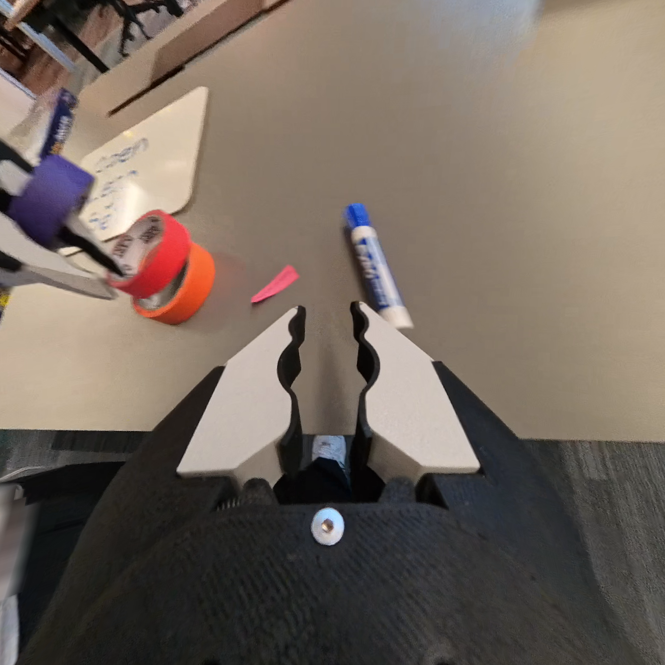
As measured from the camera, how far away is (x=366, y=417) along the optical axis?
0.248ft

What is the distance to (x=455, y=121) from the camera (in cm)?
23.6

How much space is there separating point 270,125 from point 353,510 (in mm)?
408

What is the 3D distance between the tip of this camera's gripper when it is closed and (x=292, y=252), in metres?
0.14

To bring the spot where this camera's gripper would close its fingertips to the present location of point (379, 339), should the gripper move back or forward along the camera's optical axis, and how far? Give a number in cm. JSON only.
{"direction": "back", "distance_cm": 4.7}

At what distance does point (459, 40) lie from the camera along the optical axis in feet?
0.84

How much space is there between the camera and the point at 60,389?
359 millimetres

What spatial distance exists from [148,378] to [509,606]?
34.1 cm

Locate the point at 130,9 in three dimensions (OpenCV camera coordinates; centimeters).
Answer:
(-187.7, -300.3, 259.2)

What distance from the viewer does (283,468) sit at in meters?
0.07

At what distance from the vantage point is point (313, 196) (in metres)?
0.28

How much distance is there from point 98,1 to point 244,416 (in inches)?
164.95

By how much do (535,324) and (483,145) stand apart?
15.0 centimetres

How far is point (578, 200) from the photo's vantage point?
0.598 feet

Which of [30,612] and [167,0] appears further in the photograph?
[167,0]

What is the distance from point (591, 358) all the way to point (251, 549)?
196 mm

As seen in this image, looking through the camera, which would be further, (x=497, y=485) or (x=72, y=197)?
(x=72, y=197)

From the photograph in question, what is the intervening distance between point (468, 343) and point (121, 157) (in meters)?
0.61

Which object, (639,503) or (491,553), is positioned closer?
(491,553)

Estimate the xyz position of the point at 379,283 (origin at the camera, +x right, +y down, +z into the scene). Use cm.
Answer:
(3.4, -3.6, 20.2)

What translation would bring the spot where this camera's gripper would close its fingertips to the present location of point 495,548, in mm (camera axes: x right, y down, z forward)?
(29, 50, -106)

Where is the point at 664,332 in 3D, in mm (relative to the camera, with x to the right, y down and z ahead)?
(177, 0, 149)

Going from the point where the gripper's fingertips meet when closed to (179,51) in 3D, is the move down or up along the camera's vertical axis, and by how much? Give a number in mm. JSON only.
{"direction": "up", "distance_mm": 489}

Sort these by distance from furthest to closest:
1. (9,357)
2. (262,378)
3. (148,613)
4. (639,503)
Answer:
(639,503)
(9,357)
(262,378)
(148,613)

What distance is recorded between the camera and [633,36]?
19.7 centimetres

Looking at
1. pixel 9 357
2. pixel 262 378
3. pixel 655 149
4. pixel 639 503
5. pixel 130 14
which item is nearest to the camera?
pixel 262 378

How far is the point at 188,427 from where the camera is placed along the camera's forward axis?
73 mm
